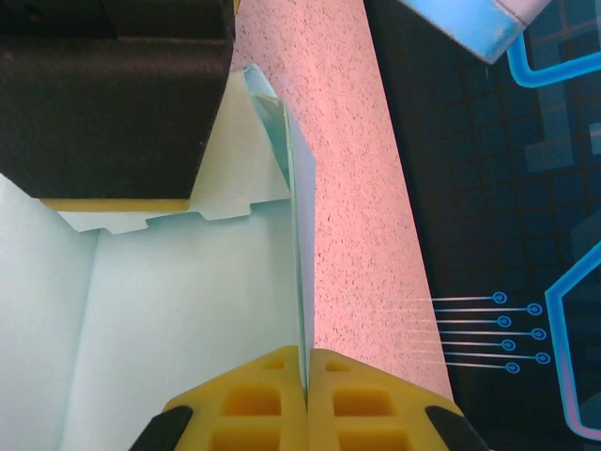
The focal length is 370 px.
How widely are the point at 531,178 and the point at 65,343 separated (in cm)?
48.8

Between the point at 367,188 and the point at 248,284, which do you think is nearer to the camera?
the point at 248,284

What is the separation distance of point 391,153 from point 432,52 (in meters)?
0.135

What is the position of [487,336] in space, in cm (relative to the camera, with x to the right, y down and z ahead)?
(26.9, 15.5, 52.7)

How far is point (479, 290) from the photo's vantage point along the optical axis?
20.25 inches

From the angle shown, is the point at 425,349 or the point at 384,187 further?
the point at 425,349

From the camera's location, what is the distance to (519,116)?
0.428m

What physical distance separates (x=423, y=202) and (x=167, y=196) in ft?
1.564

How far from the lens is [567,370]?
1.592 feet

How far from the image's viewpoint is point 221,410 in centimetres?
6.3

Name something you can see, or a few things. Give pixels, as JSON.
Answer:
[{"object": "box", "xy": [299, 244]}]

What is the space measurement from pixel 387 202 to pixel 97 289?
0.345 m

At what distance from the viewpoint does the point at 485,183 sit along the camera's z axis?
0.468 meters

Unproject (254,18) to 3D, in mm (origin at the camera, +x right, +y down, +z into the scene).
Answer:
(-35, -155, 268)

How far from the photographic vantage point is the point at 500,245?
1.583 feet

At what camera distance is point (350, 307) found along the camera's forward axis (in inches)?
13.10

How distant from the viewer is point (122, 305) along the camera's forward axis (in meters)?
0.147

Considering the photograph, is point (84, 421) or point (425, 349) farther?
point (425, 349)
